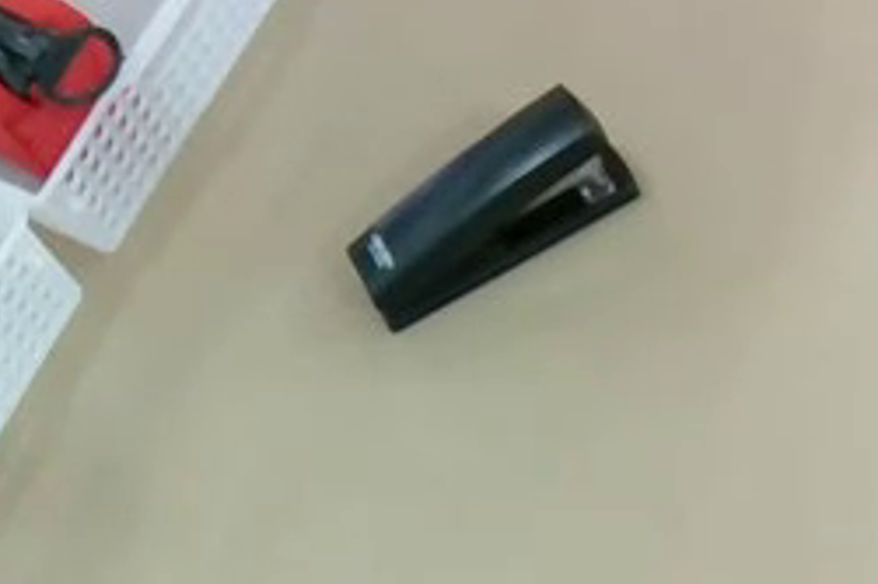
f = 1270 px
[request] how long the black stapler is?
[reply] around 111 millimeters
